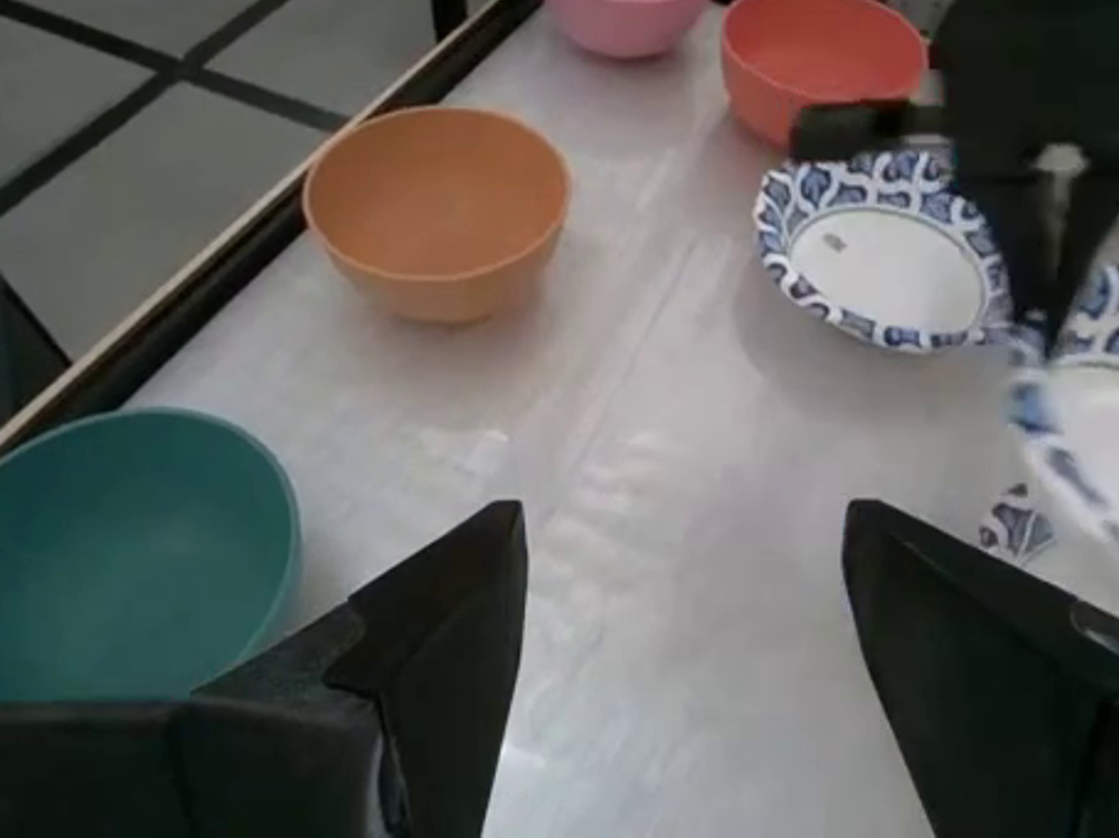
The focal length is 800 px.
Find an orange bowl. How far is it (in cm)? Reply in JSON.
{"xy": [437, 188], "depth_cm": 52.2}
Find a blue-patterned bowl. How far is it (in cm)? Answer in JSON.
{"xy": [876, 242], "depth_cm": 56.2}
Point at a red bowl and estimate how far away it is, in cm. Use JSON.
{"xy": [819, 45], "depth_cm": 64.0}
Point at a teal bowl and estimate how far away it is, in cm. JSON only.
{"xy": [97, 580], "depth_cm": 36.7}
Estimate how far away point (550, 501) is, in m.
0.429
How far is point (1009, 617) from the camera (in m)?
0.072
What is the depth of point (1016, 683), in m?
0.068
